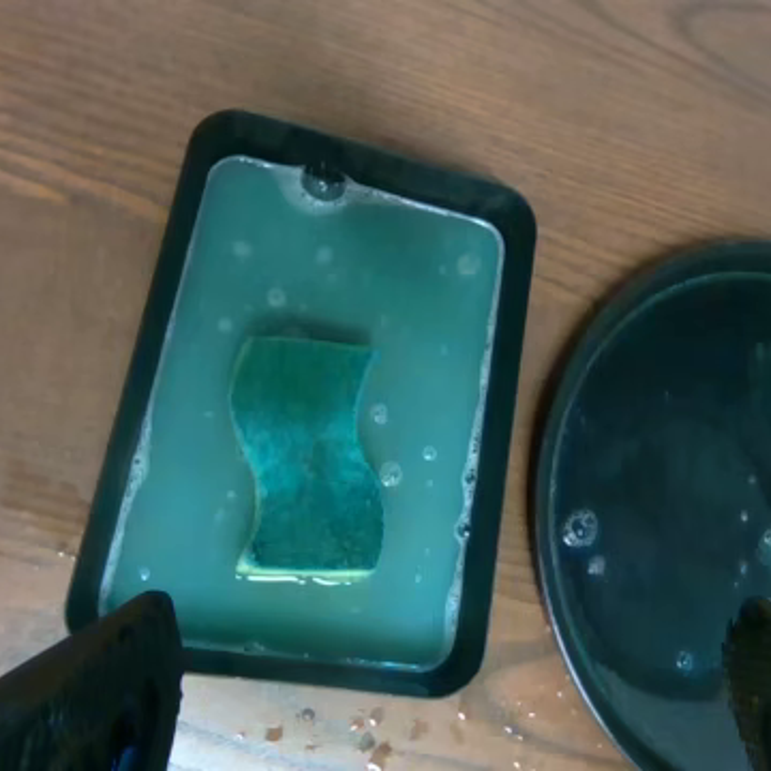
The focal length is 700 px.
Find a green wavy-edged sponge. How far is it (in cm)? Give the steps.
Position in the image: (307, 455)
Opposite edges: (298, 338), (314, 571)
Apparent span = sqrt((314 - 298)^2 + (571 - 338)^2) = 234 px
Real span ≈ 11.7 cm
Distance from the camera = focal length * real span / apparent span = 700 * 11.7 / 234 = 35.0 cm
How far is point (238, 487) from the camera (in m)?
0.352
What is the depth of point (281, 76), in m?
0.416
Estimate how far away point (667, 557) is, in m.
0.413
